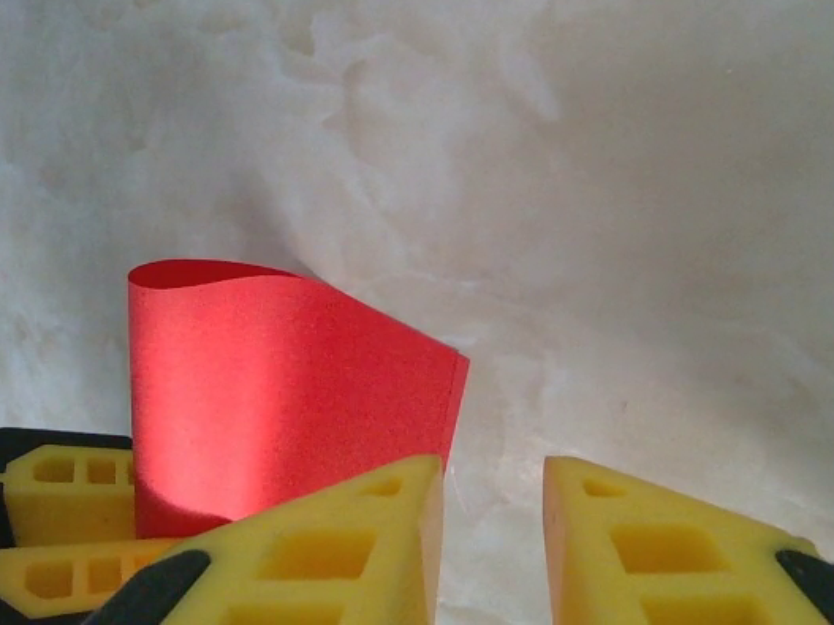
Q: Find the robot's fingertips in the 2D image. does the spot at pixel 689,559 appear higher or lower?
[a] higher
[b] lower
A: [b]
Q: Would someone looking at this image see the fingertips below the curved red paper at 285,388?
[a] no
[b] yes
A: [b]
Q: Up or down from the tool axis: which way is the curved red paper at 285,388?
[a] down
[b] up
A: [a]
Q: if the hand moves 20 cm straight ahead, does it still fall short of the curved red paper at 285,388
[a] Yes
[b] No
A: [b]
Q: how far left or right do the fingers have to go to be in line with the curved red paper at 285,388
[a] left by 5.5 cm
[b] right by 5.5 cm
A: [a]
